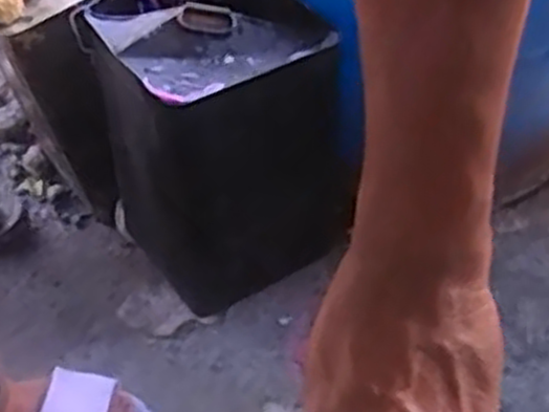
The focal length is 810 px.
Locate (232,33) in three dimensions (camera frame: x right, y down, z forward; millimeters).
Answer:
(-48, -197, 934)

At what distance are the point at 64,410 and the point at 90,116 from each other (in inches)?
14.36

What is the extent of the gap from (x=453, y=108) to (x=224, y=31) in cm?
64.9

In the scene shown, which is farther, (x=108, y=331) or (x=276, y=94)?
(x=108, y=331)

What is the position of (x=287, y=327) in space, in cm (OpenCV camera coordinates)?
(1.8, 16.3, 108.9)

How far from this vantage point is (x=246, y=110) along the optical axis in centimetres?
92.5

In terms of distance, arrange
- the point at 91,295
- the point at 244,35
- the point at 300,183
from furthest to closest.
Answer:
1. the point at 91,295
2. the point at 300,183
3. the point at 244,35

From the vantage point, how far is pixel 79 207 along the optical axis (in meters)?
1.279

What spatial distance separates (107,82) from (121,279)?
31.5 centimetres

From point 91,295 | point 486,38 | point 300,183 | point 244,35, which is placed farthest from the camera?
point 91,295

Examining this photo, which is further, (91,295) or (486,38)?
(91,295)

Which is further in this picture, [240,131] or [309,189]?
[309,189]

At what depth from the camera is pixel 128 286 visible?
45.74 inches

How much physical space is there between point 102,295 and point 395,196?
2.848 ft

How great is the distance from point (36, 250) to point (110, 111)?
32.5cm

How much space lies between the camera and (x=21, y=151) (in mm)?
1375

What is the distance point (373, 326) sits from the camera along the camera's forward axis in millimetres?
343

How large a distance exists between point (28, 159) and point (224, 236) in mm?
518

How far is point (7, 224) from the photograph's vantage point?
4.051 feet

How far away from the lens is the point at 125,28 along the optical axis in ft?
3.138

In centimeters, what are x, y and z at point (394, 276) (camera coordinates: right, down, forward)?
(5.1, 3.0, 34.4)

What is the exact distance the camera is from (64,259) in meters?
1.236

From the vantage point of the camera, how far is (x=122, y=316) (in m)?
1.112
